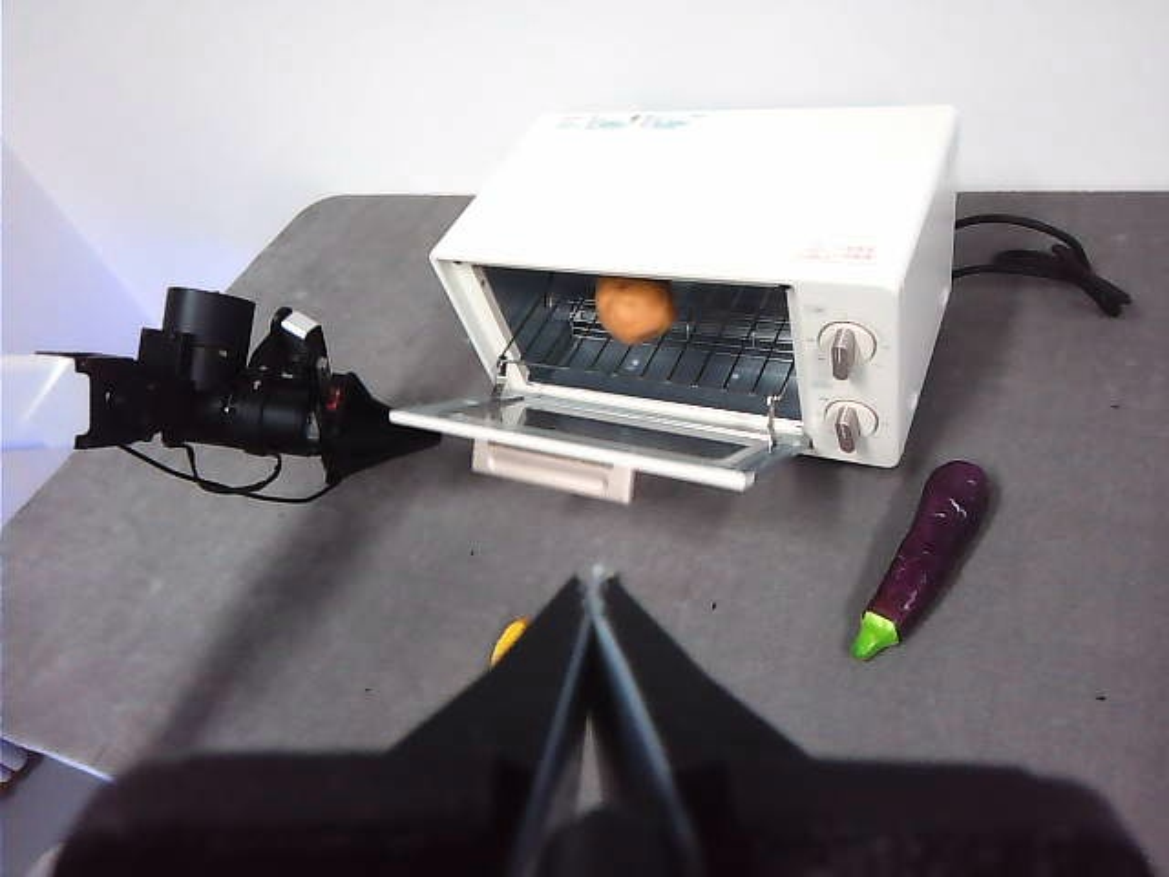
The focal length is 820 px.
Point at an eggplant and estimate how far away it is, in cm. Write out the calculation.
Pixel: (956, 494)
Edge pixels: (883, 650), (972, 463)
Span in the image = √((972 − 883)² + (650 − 463)²) = 207 px
True span ≈ 15.1 cm
Distance from the camera = focal length × true span ÷ span in the image = 820 × 15.1 ÷ 207 = 59.8 cm
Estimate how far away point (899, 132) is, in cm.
59.7
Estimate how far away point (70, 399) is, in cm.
50.9
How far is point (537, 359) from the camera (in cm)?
73.8
